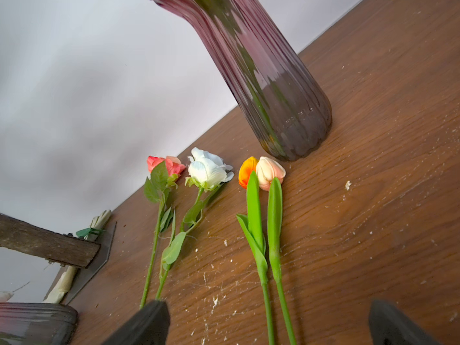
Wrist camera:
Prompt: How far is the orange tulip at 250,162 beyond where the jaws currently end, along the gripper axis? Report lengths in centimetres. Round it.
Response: 23

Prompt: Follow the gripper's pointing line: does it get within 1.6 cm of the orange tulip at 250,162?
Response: no

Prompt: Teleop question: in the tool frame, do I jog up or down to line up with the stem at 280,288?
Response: down

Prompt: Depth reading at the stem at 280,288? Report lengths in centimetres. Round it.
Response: 19

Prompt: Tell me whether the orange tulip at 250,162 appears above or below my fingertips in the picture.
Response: above

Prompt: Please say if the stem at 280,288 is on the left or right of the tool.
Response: right

